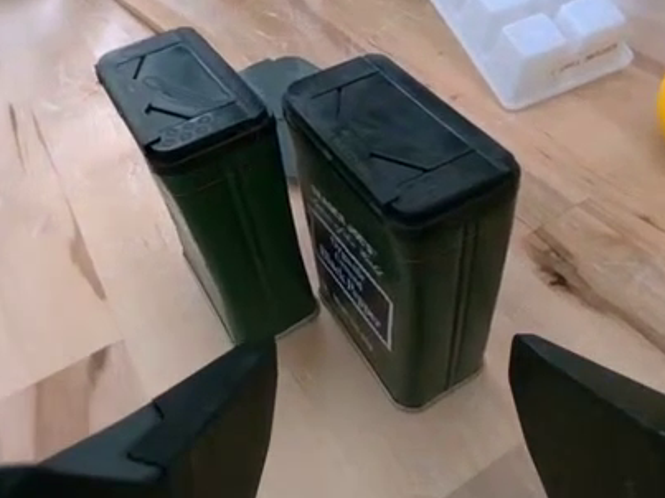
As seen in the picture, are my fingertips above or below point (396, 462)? above
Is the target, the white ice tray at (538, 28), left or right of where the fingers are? right
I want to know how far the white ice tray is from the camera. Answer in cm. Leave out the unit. 23.7
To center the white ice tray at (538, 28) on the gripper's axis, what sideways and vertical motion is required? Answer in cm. right: 7.3, up: 7.3
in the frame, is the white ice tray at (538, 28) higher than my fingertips yes
